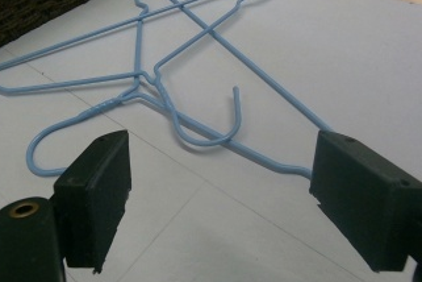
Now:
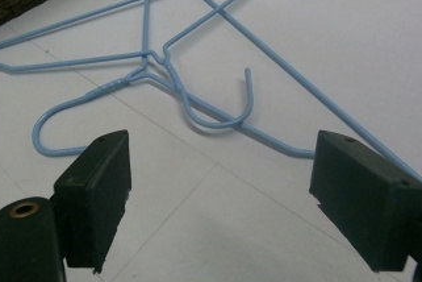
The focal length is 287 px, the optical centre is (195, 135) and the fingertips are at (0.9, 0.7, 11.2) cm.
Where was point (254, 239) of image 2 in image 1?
[242, 255]
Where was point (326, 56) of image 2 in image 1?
[313, 73]
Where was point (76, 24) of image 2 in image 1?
[71, 46]
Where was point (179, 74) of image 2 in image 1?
[169, 94]
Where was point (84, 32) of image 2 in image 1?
[79, 54]
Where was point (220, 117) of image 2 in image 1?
[209, 135]
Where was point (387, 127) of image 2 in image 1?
[372, 141]
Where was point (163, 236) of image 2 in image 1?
[153, 254]
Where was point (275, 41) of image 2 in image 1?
[263, 60]
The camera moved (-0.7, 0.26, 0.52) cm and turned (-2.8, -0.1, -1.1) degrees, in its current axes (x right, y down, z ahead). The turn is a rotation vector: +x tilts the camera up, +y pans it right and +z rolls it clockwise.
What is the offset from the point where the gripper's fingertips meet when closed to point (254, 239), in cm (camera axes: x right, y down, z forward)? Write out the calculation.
Match in image 1: (242, 255)
Lens distortion: small
Corrected for the turn = (242, 255) rotated by (2.8, 0.1, 1.1) degrees = (239, 240)
Shift in x = 239 - 254 = -15 px
Pixels from centre = 239 - 195 = 44 px
Depth = (focal length * move right - pixels from centre * move ahead) / shift = (287 * (-0.7) - 44 * 0.52) / (-15) = (-200.9 - 22.88) / (-15) = -223.78 / (-15) = 14.9 cm
Right of the camera = (x - centre x) * depth / focal length = (254 - 195) * 14.9 / 287 = 3.1 cm
Down from the camera = (y - centre y) * depth / focal length = (239 - 135) * 14.9 / 287 = 5.4 cm
Offset = (right, down, depth) - fingertips = (3.1, 5.4, 14.9) - (0.9, 0.7, 11.2) = (2.2, 4.7, 3.7) cm
Between the fingers? no
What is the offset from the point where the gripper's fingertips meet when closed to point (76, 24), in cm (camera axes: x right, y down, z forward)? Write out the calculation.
Match in image 1: (71, 46)
Lens distortion: small
Corrected for the turn = (71, 46) rotated by (2.8, 0.1, 1.1) degrees = (71, 28)
Shift in x = 71 - 76 = -5 px, too small to triangulate
Depth by eye ~ 29.3 cm
Right of the camera = (x - centre x) * depth / focal length = (76 - 195) * 29.3 / 287 = -12.1 cm
Down from the camera = (y - centre y) * depth / focal length = (24 - 135) * 29.3 / 287 = -11.3 cm
Offset = (right, down, depth) - fingertips = (-12.1, -11.3, 29.3) - (0.9, 0.7, 11.2) = (-13.0, -12.0, 18.1) cm
Between the fingers? no
